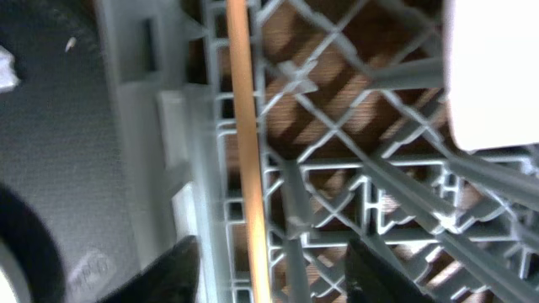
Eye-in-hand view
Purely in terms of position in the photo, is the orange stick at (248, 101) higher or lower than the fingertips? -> higher
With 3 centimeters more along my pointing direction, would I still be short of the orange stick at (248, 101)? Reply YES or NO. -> YES
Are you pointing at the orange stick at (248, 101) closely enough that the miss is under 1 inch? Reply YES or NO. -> NO
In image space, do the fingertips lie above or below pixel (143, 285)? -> above
